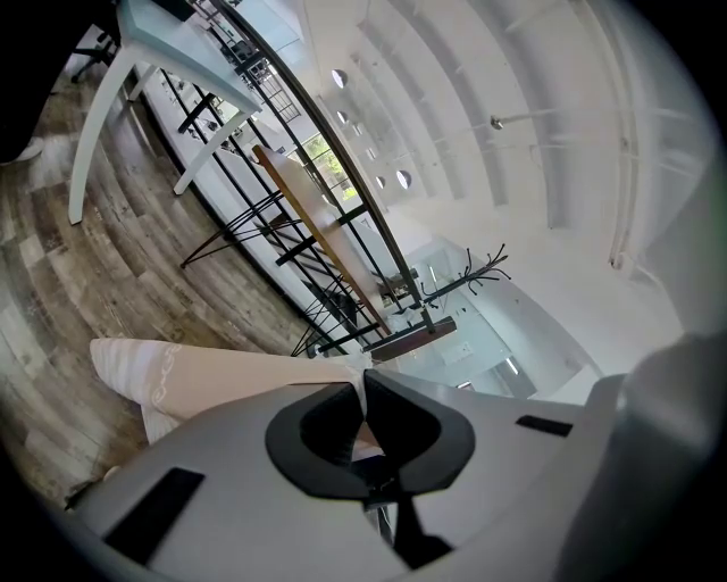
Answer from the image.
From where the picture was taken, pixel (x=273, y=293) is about 125 cm away.
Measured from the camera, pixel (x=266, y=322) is 105 cm away.
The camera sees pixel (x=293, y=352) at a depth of 113 cm.
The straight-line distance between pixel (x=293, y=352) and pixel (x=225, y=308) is 55 cm.
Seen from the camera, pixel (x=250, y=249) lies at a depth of 115 cm.
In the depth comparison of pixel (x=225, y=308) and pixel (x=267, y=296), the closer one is pixel (x=225, y=308).
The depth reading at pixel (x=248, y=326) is 90 cm.
